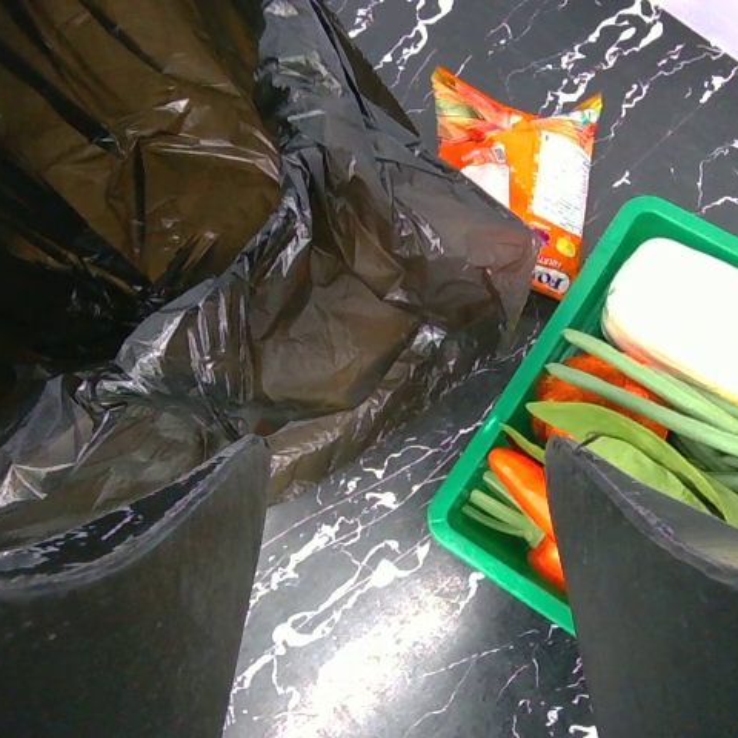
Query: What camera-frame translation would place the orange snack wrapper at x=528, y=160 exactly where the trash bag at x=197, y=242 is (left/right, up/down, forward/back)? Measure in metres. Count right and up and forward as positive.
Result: [-0.225, -0.049, +0.021]
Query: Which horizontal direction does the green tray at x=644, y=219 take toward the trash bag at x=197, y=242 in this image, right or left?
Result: left
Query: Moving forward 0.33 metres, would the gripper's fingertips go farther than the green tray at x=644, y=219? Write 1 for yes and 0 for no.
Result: 1
